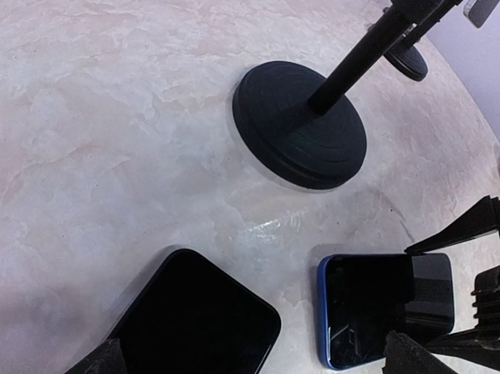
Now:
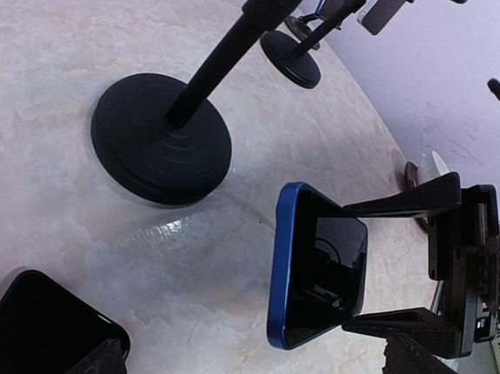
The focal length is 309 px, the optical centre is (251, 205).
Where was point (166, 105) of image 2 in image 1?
[305, 93]
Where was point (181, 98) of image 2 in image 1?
[324, 85]
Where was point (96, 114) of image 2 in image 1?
[238, 98]
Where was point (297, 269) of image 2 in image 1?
moved
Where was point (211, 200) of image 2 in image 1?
[349, 186]
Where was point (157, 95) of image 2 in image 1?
[295, 82]
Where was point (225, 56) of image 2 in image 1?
[374, 46]
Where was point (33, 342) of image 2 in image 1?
[183, 322]
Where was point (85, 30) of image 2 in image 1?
[208, 19]
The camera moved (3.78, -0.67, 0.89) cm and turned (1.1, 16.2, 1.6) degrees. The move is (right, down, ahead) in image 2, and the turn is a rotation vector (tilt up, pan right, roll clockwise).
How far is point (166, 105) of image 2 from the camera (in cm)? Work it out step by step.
In image 1: (305, 93)
Lens distortion: too large to triangulate
Depth ≈ 21.2 cm
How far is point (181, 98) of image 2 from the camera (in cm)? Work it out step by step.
In image 1: (324, 85)
Lens distortion: too large to triangulate
Depth ≈ 19.0 cm
